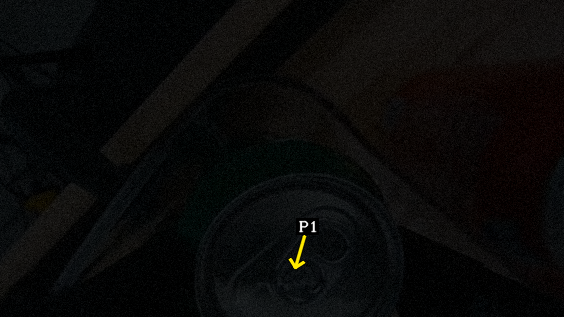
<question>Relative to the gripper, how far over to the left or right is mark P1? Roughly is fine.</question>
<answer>3 mm to the right</answer>
